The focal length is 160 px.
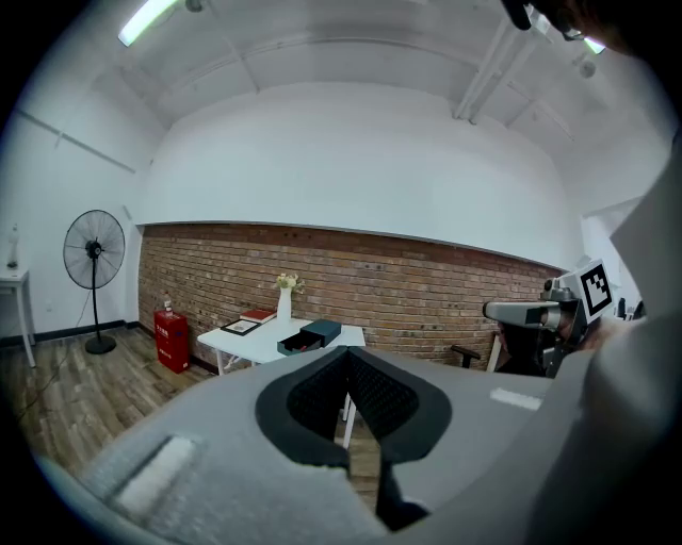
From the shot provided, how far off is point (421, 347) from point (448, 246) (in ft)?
2.702

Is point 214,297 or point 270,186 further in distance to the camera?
point 214,297

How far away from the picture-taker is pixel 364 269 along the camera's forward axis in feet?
3.797

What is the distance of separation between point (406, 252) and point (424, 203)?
0.376m

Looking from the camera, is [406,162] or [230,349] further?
[406,162]

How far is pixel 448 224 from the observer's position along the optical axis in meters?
0.999

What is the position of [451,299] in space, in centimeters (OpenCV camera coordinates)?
(85.7, 24.1, 111.5)

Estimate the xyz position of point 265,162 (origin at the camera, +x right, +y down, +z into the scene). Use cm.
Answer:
(-61.0, -85.6, 107.6)

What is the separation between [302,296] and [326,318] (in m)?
0.247

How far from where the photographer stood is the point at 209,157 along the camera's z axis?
1.114 m

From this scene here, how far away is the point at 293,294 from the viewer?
117.3cm

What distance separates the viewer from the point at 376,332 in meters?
1.132

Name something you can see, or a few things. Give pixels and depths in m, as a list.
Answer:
- box (310, 339): 0.776 m

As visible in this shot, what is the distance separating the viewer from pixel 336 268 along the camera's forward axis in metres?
1.167

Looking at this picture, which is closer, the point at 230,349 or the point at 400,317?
the point at 230,349

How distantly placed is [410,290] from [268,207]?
121.0 centimetres

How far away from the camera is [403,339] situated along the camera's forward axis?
3.675 ft

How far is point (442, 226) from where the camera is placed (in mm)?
1001
